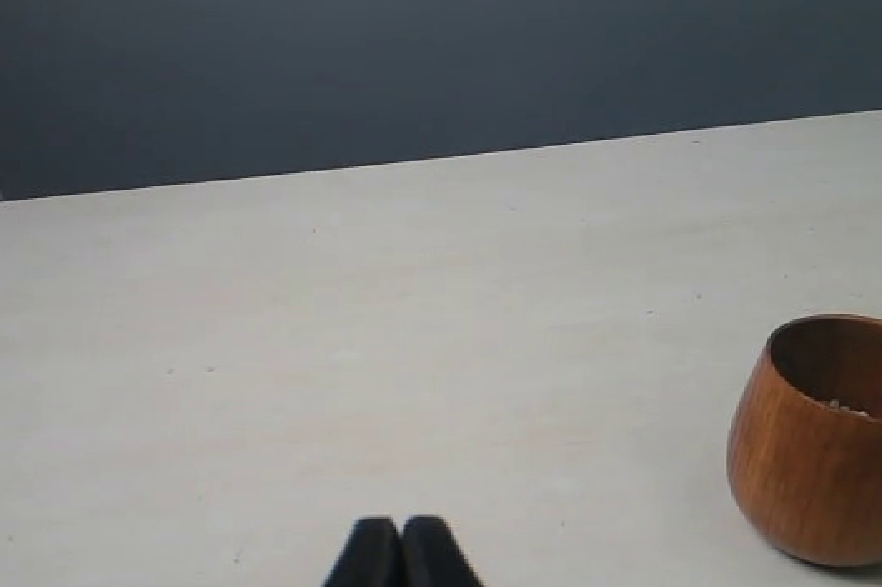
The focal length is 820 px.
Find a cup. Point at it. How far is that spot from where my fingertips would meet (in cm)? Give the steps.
Where the fingertips would meet: at (401, 580), depth ≈ 12.0 cm
Cup: at (831, 449), depth ≈ 27.5 cm
Forward = object depth - fingertip depth = 27.5 - 12.0 = 15.5 cm
Right of the fingertips ≈ 14.5 cm
Down from the fingertips ≈ -0.3 cm
Straight-line distance = sqrt(forward^2 + right^2 + down^2) = sqrt(15.5^2 + 14.5^2 + (-0.3)^2) = 21.2 cm
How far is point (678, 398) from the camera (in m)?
0.404
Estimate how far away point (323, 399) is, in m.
0.418
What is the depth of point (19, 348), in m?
0.472
